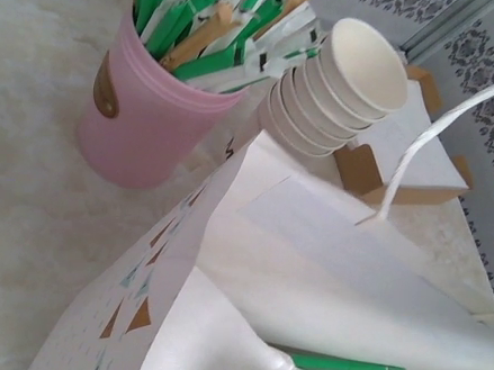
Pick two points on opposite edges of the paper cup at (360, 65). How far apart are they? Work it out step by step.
Physical size ≈ 8.0 cm
Edges: (332, 32), (397, 108)
Apparent size = √((397 - 332)² + (108 - 32)²) = 100 px
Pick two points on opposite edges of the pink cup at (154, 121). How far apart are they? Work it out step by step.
Physical size ≈ 9.6 cm
Edges: (94, 82), (193, 147)
Apparent size = √((193 - 94)² + (147 - 82)²) = 118 px
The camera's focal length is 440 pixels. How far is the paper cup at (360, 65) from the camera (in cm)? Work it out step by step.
Depth = focal length · physical size / apparent size = 440 · 8.0 / 100 = 35.2 cm
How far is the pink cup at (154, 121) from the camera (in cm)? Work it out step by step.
Depth = focal length · physical size / apparent size = 440 · 9.6 / 118 = 35.8 cm
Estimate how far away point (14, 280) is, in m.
0.355
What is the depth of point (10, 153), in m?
0.388
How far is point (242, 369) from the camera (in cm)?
20.7
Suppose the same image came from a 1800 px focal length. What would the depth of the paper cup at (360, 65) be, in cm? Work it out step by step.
Depth = focal length · physical size / apparent size = 1800 · 8.0 / 100 = 144.0 cm
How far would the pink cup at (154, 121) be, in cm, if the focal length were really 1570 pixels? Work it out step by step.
Depth = focal length · physical size / apparent size = 1570 · 9.6 / 118 = 127.7 cm
